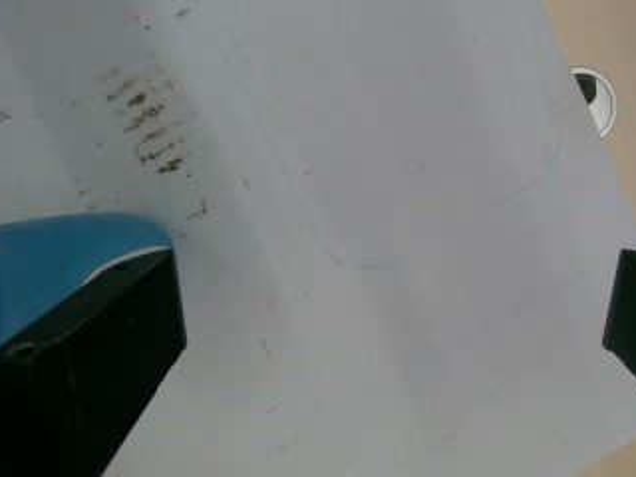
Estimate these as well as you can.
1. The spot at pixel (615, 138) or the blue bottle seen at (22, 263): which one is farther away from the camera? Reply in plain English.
The farther one is the spot at pixel (615, 138).
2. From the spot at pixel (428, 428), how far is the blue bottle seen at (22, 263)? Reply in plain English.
Approximately 0.251m.
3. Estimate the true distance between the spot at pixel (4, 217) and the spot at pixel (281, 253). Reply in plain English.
Approximately 0.168m.
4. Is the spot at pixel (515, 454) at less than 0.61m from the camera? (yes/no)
Yes
